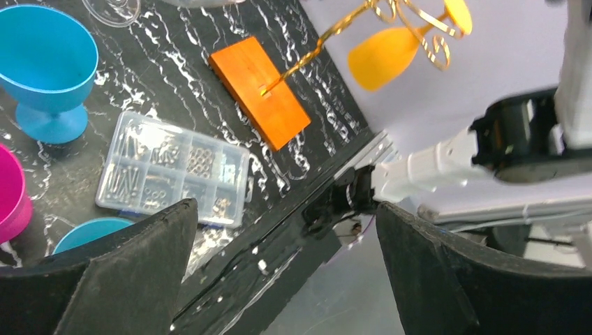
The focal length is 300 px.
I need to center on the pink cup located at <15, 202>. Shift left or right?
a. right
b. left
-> b
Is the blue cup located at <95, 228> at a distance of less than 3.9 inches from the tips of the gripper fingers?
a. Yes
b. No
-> b
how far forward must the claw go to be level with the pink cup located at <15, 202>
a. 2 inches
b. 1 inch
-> a
